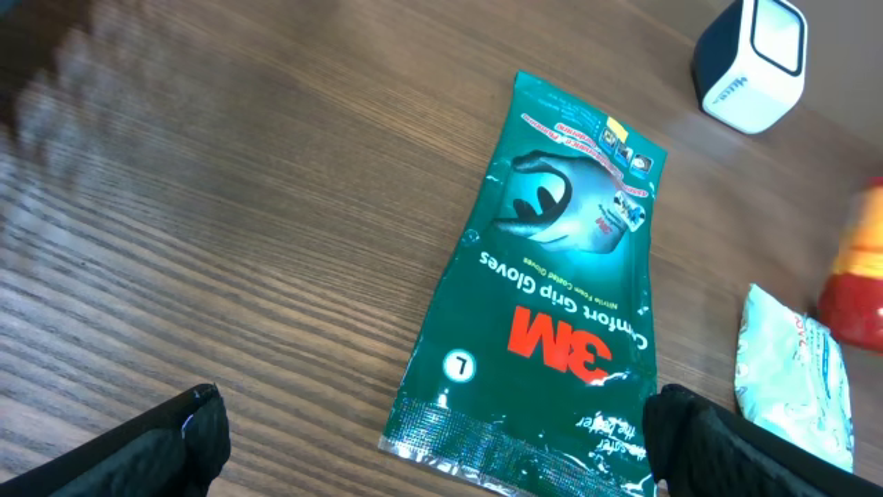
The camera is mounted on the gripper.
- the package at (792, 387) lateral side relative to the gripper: right
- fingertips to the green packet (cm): 13.9
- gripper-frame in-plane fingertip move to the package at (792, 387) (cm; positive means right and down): (22.1, 12.9)
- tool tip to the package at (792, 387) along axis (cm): 14.3
